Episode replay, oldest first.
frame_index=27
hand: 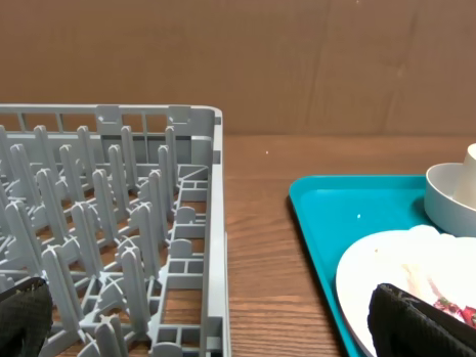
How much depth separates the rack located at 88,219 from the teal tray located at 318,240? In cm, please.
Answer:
Around 10.6 cm, I think.
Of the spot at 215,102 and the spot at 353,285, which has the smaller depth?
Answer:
I'd say the spot at 353,285.
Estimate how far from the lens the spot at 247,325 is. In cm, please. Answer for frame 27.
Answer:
Roughly 27.5 cm.
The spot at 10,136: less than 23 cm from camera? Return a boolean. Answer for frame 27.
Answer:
false
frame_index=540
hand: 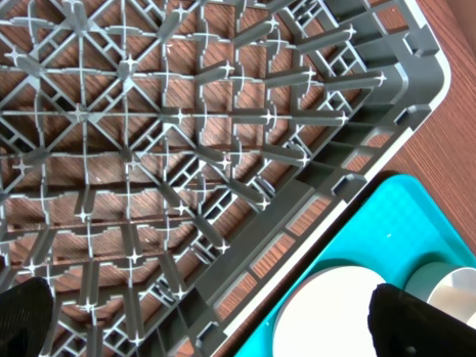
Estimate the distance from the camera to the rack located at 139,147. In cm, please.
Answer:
Maybe 32.5 cm.
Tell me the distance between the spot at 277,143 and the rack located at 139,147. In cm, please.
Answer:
That's roughly 15.4 cm.
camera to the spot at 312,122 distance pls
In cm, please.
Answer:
Roughly 35.8 cm.
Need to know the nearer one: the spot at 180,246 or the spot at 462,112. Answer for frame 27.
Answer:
Going with the spot at 180,246.
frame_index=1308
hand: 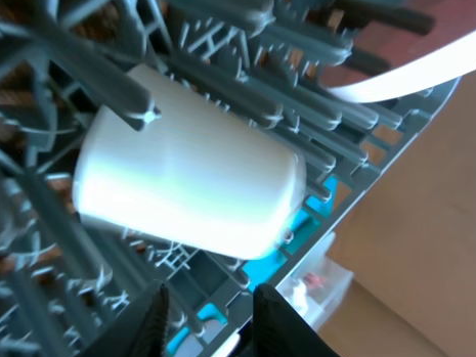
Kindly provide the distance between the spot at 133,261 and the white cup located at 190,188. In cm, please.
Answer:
About 7.8 cm apart.
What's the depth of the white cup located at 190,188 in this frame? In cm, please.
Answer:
The white cup located at 190,188 sits about 13.4 cm away.
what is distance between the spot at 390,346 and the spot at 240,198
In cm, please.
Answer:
About 128.8 cm, straight-line.
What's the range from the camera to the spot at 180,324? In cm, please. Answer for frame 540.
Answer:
Approximately 34.1 cm.
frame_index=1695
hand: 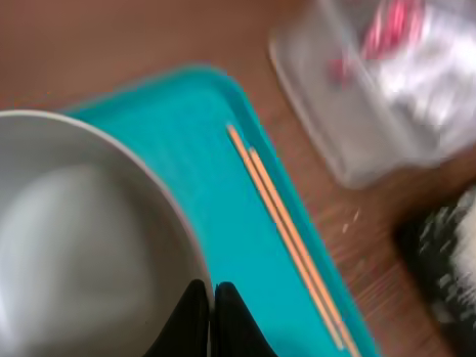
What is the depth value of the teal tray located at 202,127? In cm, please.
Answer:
About 33.0 cm from the camera.
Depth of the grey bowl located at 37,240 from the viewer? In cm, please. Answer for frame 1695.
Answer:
Maybe 12.8 cm.
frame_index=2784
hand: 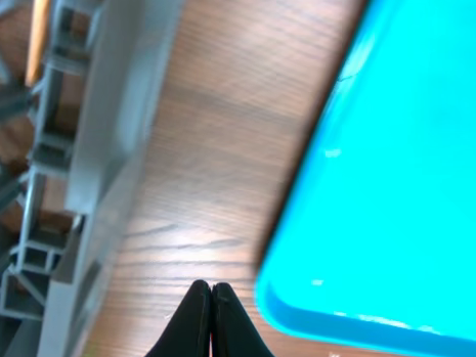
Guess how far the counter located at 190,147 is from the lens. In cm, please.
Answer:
20.2 cm from the camera.
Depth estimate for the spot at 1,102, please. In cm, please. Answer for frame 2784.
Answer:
Roughly 13.6 cm.
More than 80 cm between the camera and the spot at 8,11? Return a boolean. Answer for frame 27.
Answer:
false
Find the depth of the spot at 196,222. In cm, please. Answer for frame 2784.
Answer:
It's 22.5 cm away.
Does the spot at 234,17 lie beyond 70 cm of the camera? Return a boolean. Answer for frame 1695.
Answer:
false
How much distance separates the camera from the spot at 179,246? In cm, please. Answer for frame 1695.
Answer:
12.6 cm or so.
